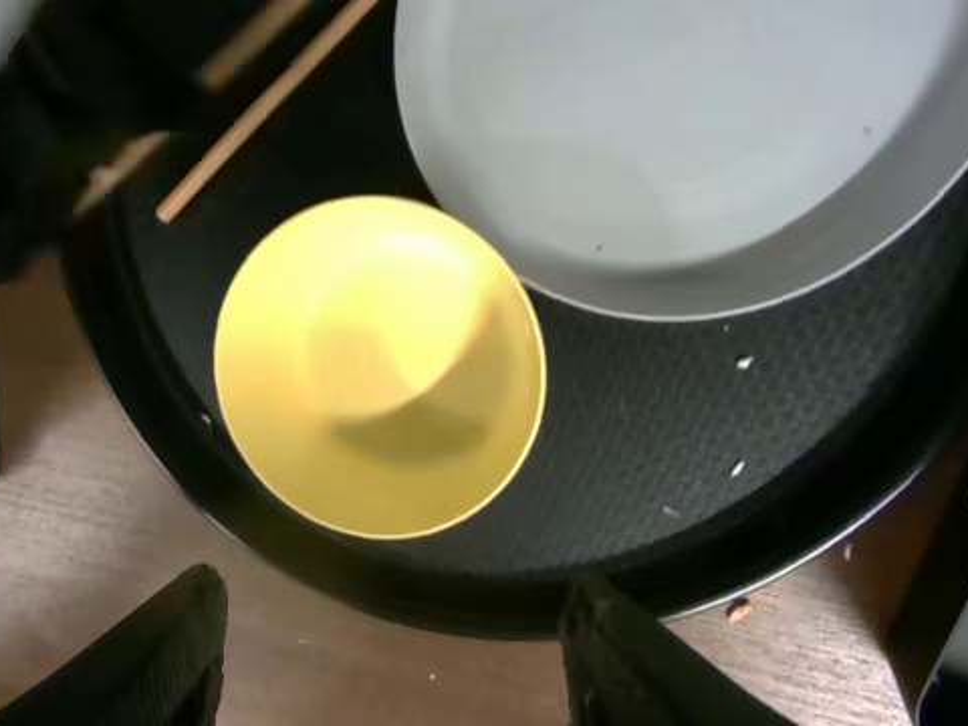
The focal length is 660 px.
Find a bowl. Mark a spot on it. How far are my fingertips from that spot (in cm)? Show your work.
Where the fingertips would meet: pixel (388, 601), depth ≈ 9.5 cm
Bowl: pixel (380, 364), depth ≈ 27.4 cm
Ahead = object depth − fingertip depth = 27.4 − 9.5 = 17.9 cm
Right of the fingertips ≈ -0.4 cm
Down from the fingertips ≈ -3.3 cm
Distance = √(ahead² + right² + down²) = √(17.9² + (-0.4)² + (-3.3)²) = 18.2 cm
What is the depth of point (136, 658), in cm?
6.6
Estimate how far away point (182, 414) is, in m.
0.304
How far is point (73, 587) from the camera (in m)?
0.349
